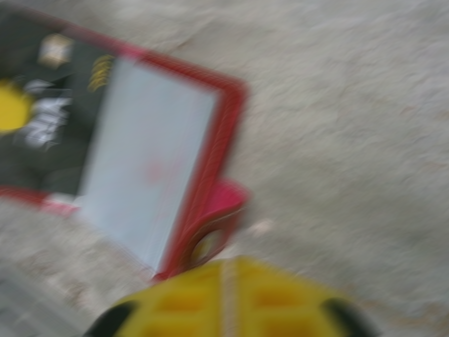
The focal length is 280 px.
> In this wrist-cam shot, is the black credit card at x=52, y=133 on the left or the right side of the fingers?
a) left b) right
a
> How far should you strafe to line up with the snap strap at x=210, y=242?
left 0.6cm
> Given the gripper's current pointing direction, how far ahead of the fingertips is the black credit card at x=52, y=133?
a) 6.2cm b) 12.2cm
a
